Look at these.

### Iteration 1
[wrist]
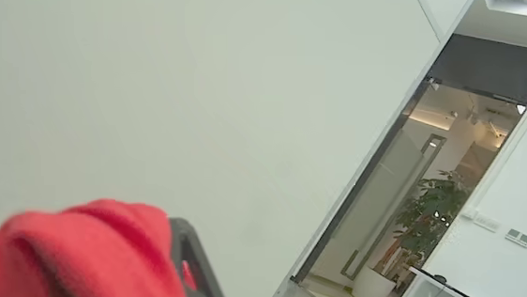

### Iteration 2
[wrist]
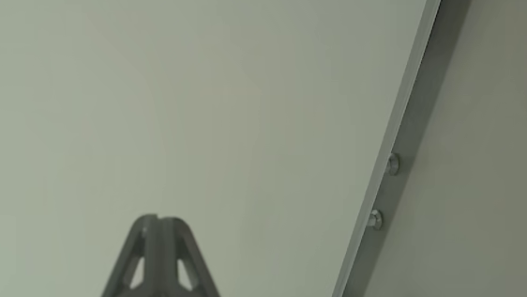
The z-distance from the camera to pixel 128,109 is 0.62 m.
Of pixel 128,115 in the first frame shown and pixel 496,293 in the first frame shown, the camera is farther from pixel 496,293 in the first frame shown.
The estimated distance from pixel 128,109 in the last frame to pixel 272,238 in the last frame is 0.34 m.
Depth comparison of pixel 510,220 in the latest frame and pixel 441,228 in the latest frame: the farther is pixel 441,228 in the latest frame.
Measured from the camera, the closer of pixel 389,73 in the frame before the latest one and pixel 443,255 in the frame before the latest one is pixel 389,73 in the frame before the latest one.
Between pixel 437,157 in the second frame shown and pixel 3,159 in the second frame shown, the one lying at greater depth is pixel 437,157 in the second frame shown.
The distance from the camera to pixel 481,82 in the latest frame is 0.71 m.
